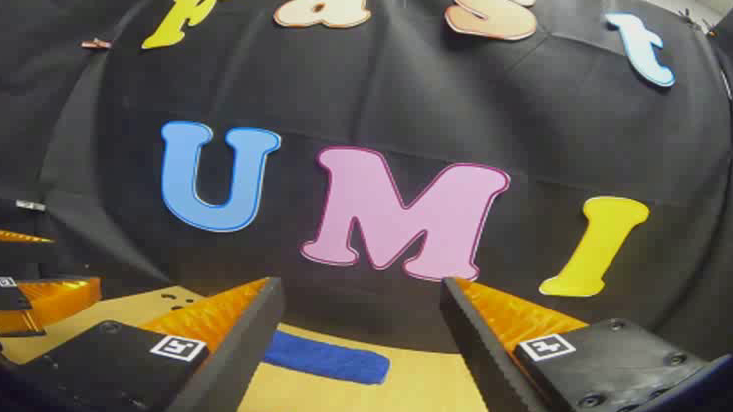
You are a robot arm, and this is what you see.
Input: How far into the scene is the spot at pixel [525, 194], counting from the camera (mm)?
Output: 533mm
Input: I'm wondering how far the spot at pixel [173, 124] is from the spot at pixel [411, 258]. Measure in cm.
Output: 65.1cm
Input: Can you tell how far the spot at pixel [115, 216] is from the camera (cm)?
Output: 61.6cm
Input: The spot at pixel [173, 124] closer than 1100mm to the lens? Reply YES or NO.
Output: YES
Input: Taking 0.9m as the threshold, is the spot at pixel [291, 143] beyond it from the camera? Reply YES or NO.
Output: NO
